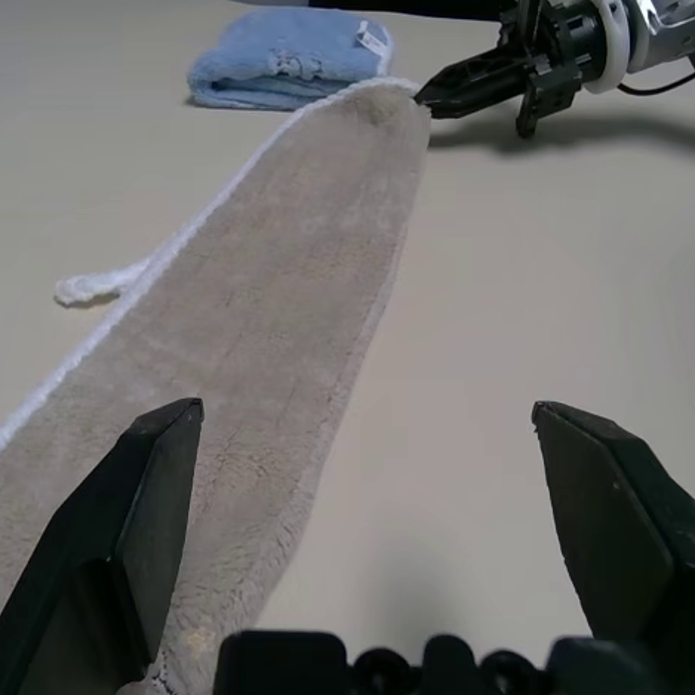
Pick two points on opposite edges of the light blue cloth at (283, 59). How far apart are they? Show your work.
True span ≈ 15.3 cm
Opposite edges: (197, 59), (388, 59)
Span in pixels = 388 − 197 = 191 px
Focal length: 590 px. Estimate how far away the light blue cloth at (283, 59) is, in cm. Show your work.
Depth = focal length × true span / span in pixels = 590 × 15.3 / 191 = 47.3 cm
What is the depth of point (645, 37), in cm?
35.7
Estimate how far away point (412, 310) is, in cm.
28.7
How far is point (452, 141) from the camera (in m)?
0.437
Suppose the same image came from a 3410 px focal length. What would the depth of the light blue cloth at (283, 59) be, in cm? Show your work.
Depth = focal length × true span / span in pixels = 3410 × 15.3 / 191 = 273.2 cm
